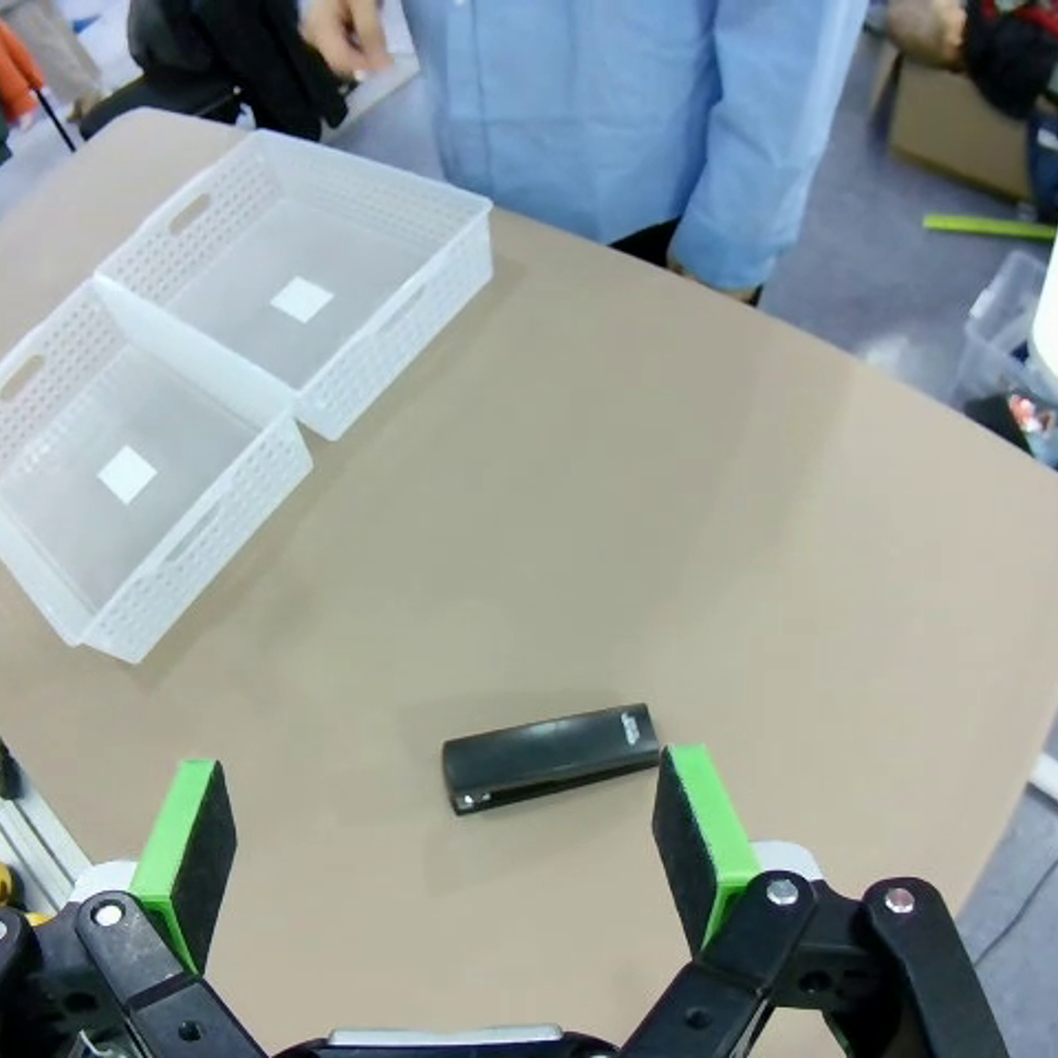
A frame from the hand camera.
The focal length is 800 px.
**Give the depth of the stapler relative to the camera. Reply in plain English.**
The depth of the stapler is 16 inches.

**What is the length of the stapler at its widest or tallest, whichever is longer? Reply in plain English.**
End to end, the stapler spans about 4 inches.

